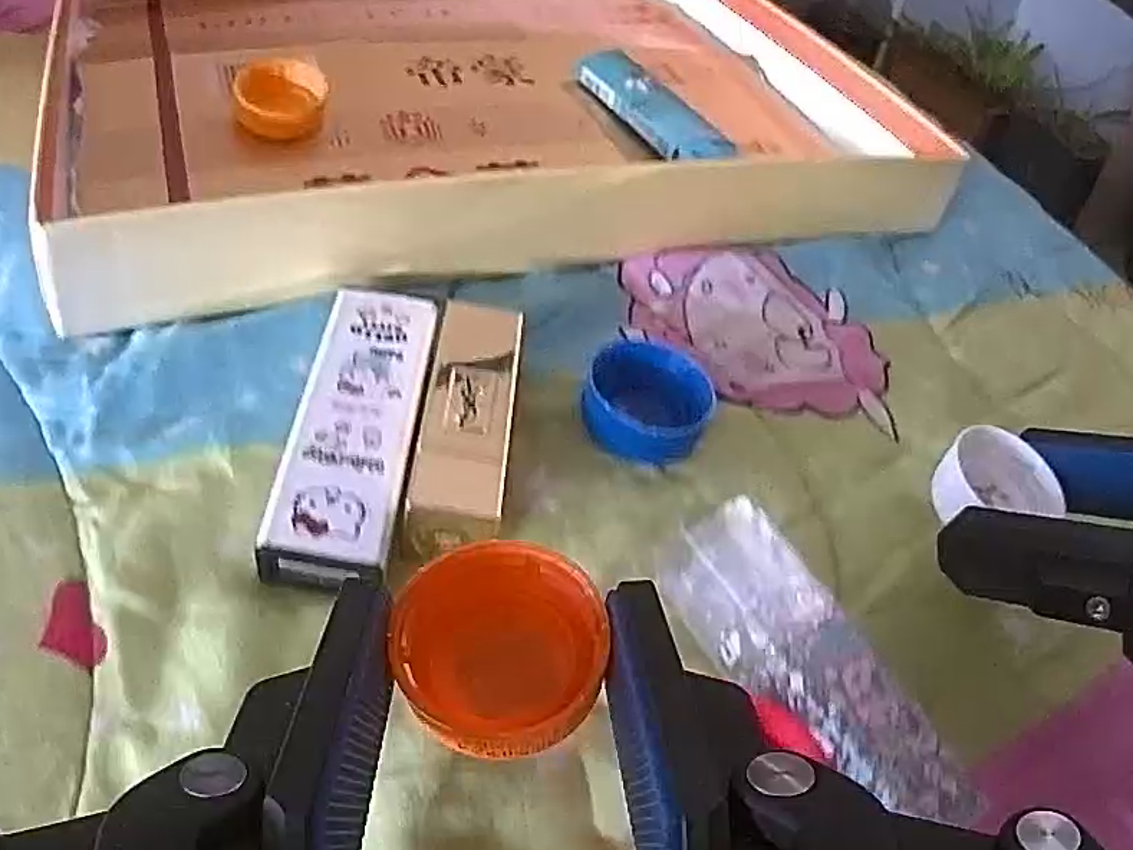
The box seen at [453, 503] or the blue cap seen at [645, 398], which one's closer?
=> box
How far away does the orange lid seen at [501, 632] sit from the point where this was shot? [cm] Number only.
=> 12.2
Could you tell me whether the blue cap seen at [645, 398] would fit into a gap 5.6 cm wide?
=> yes
